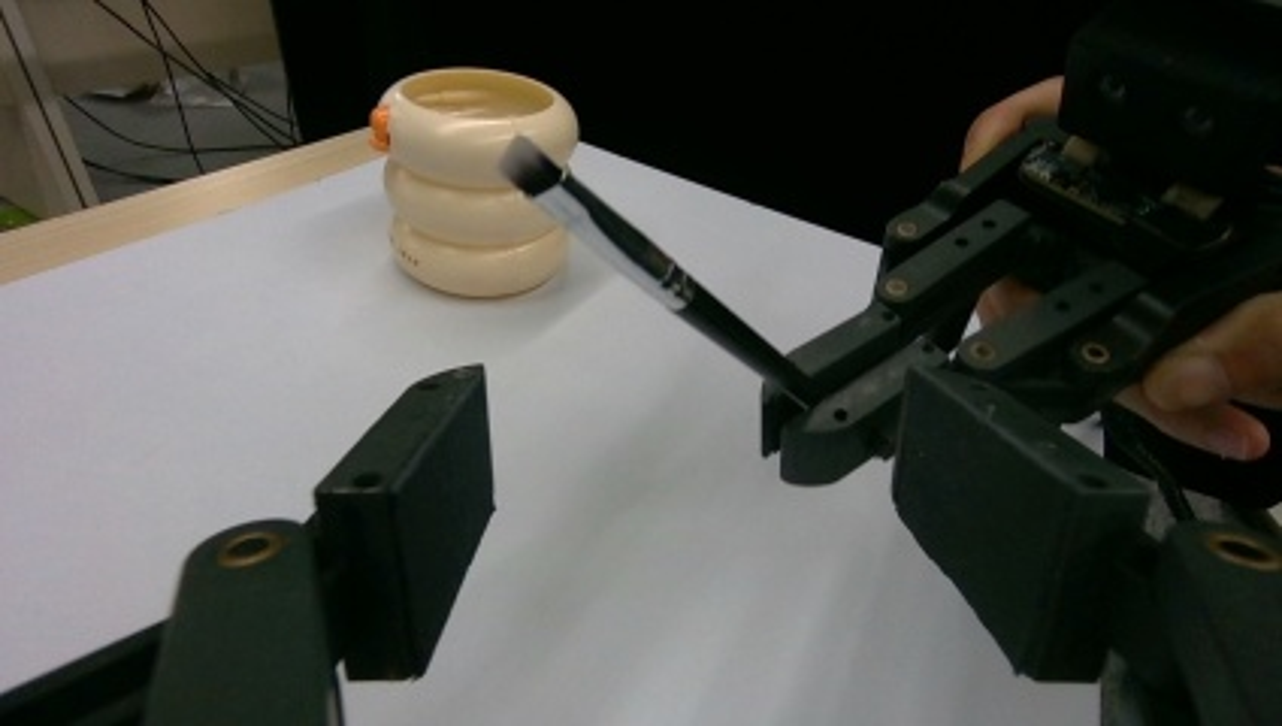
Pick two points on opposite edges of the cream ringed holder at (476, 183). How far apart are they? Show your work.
Real span ≈ 12.9 cm
Edges: (474, 71), (474, 297)
Span in the image = 297 − 71 = 226 px
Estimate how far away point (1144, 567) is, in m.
0.065
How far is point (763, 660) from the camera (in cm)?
22.8
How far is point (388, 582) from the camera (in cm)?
7.0
